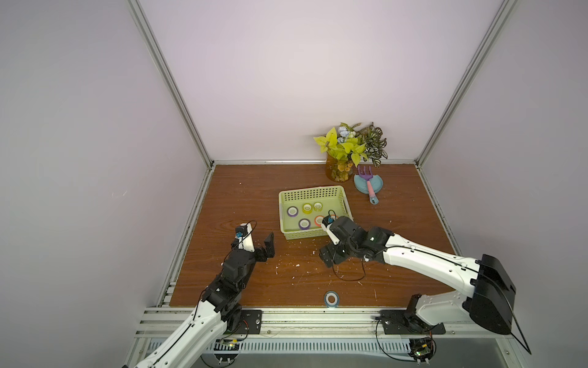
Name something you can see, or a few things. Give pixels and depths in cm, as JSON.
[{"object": "purple pink toy rake", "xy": [368, 175], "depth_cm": 116.6}, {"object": "blue tape roll", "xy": [331, 297], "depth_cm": 79.8}, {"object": "amber vase with flowers", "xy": [344, 146], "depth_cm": 93.1}]
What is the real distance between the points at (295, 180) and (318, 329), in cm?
66.3
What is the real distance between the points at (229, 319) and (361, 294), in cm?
45.9
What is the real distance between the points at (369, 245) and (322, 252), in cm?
19.7
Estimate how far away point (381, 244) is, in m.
0.545
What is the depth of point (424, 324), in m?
0.628
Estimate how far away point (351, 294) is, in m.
0.808
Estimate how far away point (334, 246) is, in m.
0.710
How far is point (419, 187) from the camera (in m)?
1.128
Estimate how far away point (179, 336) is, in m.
0.506
